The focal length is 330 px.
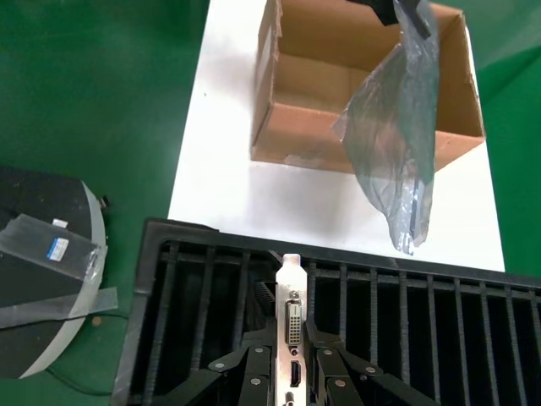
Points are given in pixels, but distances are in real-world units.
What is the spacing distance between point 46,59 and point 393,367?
5.086ft

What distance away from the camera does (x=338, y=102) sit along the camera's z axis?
2.022 feet

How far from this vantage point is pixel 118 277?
3.593 feet

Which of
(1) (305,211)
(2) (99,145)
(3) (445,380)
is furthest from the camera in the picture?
(2) (99,145)

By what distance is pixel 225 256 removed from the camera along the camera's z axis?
376 mm

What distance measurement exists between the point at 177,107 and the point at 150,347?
117.3cm

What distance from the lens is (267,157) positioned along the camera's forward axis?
533mm

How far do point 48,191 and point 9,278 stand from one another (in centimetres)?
23.8

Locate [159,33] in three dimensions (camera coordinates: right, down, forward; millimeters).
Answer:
(-490, -745, 1424)

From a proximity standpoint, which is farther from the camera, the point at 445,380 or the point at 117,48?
the point at 117,48

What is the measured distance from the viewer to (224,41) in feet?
1.992

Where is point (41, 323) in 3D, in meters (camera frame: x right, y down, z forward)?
(-0.565, 0.290, 0.803)

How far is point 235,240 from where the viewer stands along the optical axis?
0.362 m

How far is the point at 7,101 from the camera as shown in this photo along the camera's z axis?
1.188 meters

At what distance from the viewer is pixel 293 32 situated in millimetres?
571

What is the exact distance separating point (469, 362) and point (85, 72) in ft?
4.950

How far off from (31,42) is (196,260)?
4.697 ft

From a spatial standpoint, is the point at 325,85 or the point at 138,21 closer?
the point at 325,85

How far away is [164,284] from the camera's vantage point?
35.2 cm

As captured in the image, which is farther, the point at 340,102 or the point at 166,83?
the point at 166,83

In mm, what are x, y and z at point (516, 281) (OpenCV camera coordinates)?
(310, 96, 415)

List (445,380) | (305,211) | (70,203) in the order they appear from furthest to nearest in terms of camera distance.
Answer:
(70,203)
(305,211)
(445,380)

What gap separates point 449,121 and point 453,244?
217 millimetres
